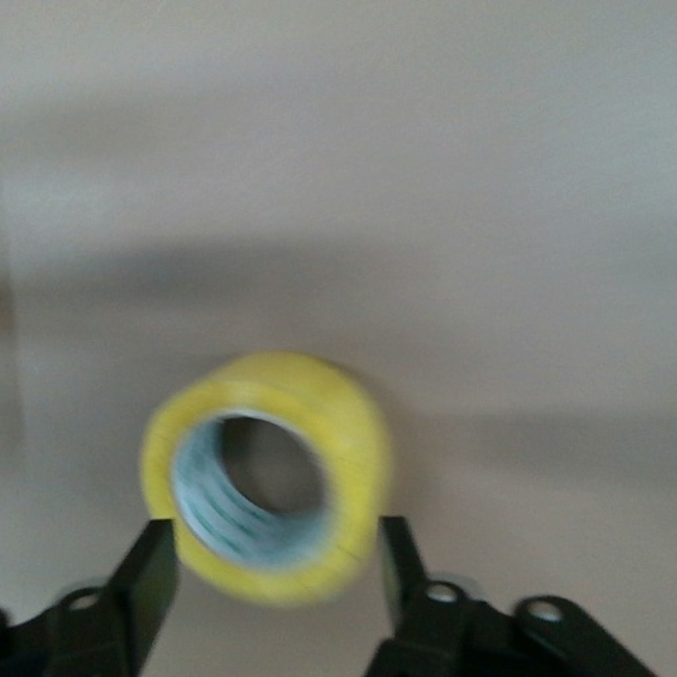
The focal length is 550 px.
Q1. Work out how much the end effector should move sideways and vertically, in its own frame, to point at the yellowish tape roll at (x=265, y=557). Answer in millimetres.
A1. Left: 11 millimetres / down: 52 millimetres

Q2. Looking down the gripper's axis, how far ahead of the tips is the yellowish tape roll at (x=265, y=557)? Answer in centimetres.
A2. 8.6 centimetres

